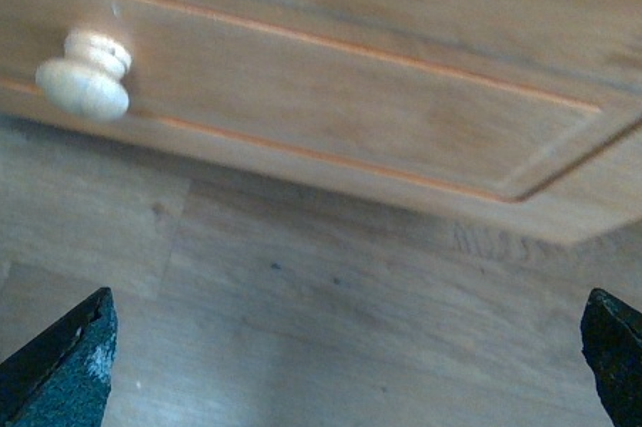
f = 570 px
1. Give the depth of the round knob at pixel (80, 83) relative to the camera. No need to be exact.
16 centimeters from the camera.
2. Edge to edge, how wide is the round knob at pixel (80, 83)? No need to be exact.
Something like 2 centimeters.
